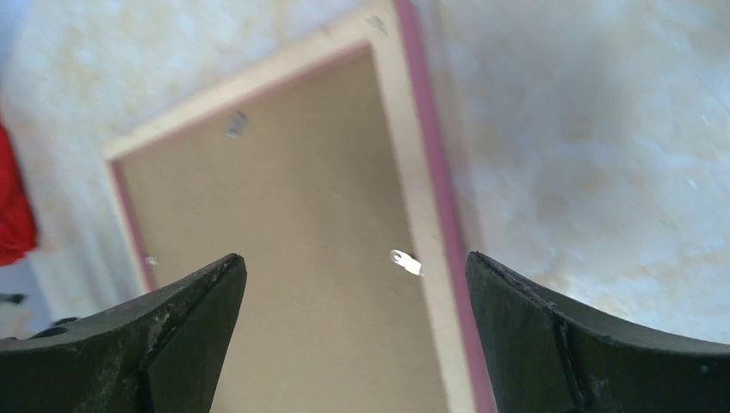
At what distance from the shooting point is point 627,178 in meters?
0.143

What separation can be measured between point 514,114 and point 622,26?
0.047m

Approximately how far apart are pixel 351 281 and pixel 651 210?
0.158m

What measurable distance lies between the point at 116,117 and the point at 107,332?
364 mm

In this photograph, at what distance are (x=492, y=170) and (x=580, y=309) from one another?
9.1 centimetres

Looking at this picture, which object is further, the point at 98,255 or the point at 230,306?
the point at 98,255

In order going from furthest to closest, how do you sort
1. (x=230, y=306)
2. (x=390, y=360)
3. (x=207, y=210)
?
(x=207, y=210), (x=390, y=360), (x=230, y=306)

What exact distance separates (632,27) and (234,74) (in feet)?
0.737

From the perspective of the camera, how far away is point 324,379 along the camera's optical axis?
0.271m

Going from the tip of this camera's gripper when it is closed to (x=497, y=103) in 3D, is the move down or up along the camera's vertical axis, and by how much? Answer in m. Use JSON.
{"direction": "up", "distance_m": 0.067}

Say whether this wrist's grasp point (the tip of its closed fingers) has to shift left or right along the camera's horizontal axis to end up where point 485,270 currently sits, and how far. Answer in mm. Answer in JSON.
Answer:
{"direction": "right", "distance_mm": 45}

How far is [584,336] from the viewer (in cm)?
7.2

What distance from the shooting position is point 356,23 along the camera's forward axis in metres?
0.193

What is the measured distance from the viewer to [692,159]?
5.15 inches

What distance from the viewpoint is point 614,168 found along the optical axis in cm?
14.4

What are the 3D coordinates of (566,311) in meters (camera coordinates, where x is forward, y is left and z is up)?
(0.087, -0.047, -0.024)

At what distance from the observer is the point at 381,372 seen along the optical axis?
0.238 meters

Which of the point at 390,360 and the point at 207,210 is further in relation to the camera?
the point at 207,210

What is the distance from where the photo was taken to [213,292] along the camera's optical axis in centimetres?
11.5

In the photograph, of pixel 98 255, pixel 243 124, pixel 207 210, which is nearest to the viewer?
pixel 243 124

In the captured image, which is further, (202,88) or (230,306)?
(202,88)

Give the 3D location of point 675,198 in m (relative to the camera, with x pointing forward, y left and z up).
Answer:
(0.136, -0.114, 0.004)

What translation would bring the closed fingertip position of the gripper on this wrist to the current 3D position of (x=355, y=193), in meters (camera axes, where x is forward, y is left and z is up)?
(0.069, 0.002, 0.030)

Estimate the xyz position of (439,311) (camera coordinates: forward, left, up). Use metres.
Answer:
(0.204, -0.041, -0.056)

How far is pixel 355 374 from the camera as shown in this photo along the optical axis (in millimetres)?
252

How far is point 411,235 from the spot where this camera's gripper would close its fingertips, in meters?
0.062

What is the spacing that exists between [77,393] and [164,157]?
0.999 ft
